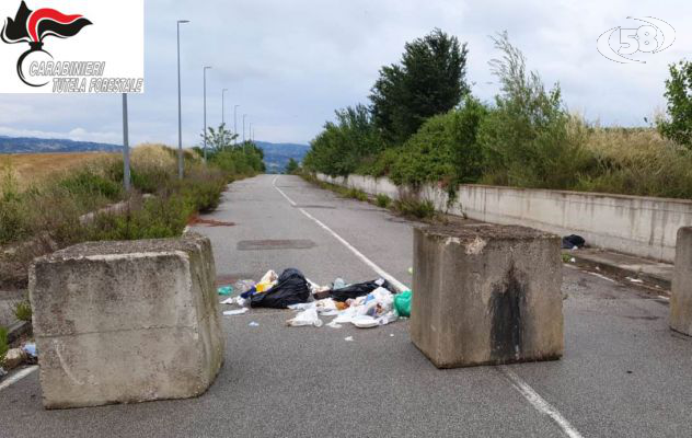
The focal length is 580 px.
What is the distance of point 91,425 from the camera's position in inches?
156

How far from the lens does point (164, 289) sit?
170 inches

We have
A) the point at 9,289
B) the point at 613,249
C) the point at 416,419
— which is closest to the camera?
the point at 416,419

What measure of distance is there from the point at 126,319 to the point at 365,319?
276cm

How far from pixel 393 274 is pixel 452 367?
14.4ft

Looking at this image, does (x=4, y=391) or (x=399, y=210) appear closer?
(x=4, y=391)

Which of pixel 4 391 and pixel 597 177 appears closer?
pixel 4 391

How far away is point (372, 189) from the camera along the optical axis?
34625mm

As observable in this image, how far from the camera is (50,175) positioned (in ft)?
61.9

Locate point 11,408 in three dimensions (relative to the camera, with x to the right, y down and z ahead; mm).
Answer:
(-2460, 1397, 4238)

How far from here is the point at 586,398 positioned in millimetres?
4312

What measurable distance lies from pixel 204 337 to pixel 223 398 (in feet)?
1.61

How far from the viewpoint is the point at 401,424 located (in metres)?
3.87

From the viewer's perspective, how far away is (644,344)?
18.7 ft

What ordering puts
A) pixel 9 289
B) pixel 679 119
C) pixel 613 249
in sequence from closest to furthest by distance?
pixel 9 289 → pixel 679 119 → pixel 613 249

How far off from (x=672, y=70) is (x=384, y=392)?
27.0 feet

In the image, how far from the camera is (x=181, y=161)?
29.2m

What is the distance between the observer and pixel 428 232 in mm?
5254

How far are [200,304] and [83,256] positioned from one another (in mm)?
931

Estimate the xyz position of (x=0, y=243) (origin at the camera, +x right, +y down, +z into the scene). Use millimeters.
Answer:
(-6589, 470, 10992)

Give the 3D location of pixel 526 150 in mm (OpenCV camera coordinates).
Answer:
(4993, -1897, 15977)

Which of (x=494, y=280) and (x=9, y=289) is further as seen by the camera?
(x=9, y=289)

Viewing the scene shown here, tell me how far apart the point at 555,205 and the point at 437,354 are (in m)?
10.1
